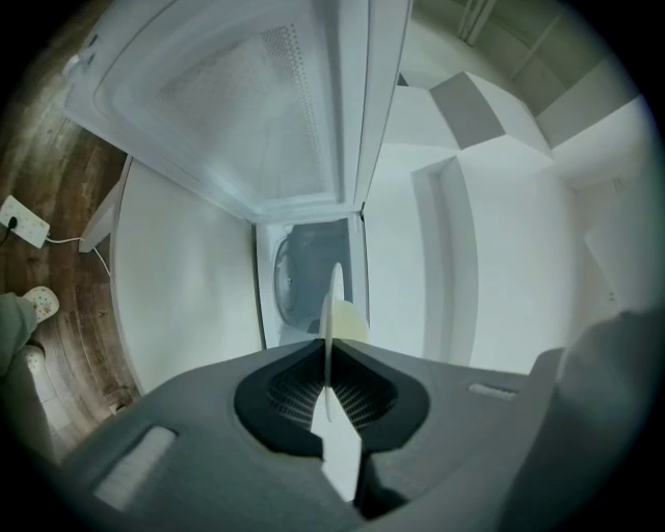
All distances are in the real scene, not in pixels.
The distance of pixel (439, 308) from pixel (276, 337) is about 681 millimeters.
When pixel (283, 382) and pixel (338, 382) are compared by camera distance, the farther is pixel (338, 382).
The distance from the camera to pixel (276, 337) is 332 millimeters.
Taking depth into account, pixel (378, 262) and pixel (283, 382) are 620 millimeters apart.
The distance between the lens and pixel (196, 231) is 189 millimeters.
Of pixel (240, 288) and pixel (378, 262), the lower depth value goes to pixel (240, 288).
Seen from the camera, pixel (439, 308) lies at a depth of 617 millimeters.
